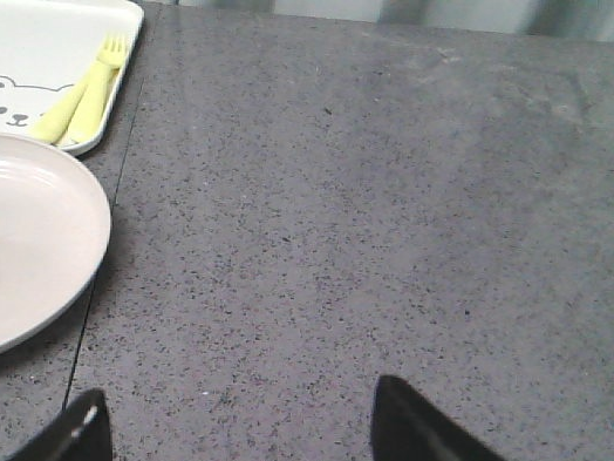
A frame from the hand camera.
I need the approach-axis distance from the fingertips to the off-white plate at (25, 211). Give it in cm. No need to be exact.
28 cm.

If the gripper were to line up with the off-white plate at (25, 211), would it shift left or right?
Left.

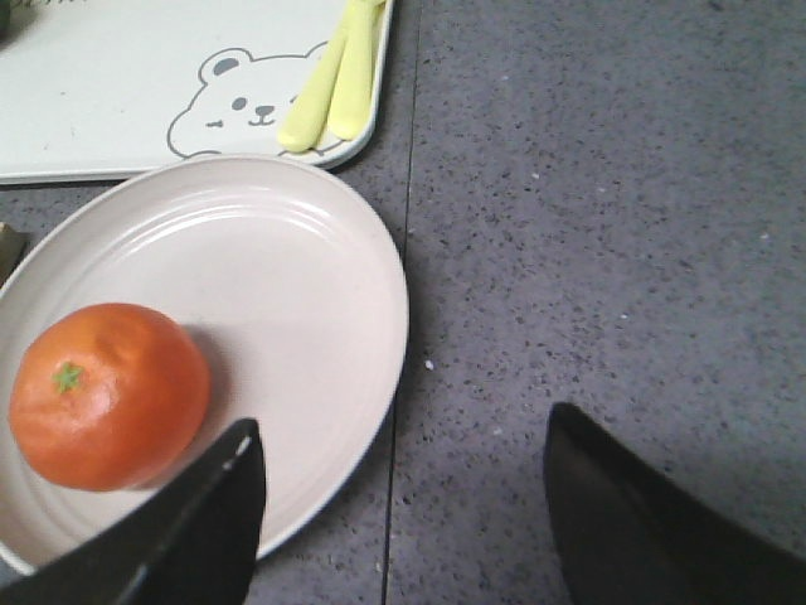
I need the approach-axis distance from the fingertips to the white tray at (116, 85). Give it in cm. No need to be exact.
32 cm.

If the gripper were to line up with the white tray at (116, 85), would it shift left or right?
Left.

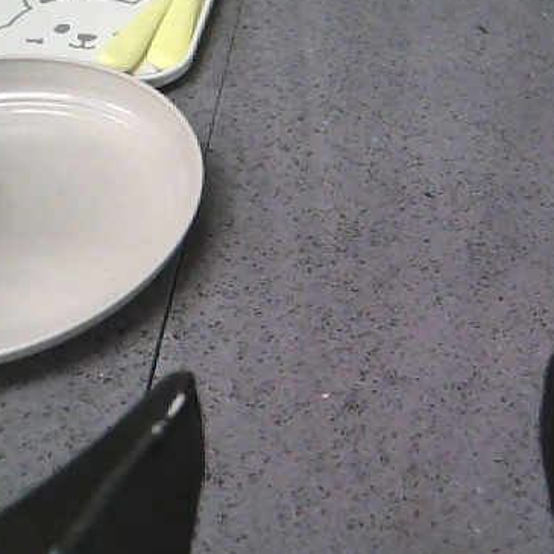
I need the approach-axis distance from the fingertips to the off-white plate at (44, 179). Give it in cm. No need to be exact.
27 cm.

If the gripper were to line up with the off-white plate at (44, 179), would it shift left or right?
Left.

